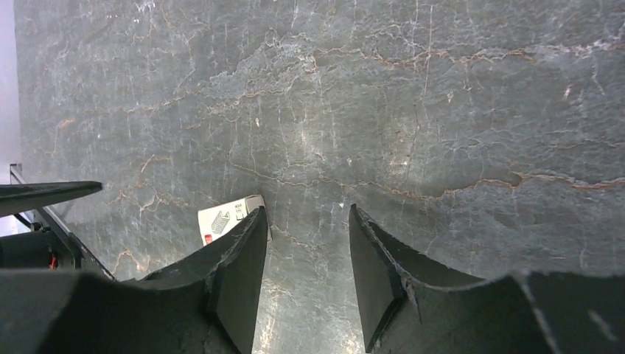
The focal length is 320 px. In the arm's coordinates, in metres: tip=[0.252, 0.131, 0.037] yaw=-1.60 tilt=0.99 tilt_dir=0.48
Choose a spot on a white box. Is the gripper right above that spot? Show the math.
White box: at (222, 217)
Where the gripper would land: (341, 205)
Gap right in the picture ≈ -0.083 m
Gap up in the picture ≈ -0.013 m
Picture right, in the arm's axes = (cos(yaw), sin(yaw)) = (cos(-1.60), sin(-1.60)) = (-0.029, -1.000)
Picture up, in the arm's axes = (-sin(yaw), cos(yaw)) = (1.000, -0.029)
Move = gap right × picture right + gap up × picture up = -0.083 × (-0.029, -1.000) + (-0.013) × (1.000, -0.029) = (-0.011, 0.083) m
New position = tip + move = (0.252, 0.131) + (-0.011, 0.083) = (0.241, 0.214) m
Distance to move = √((-0.011)² + 0.083²) = 0.084 m
Lined up (within 0.02 m)? 0.084 ≥ 0.02, so no
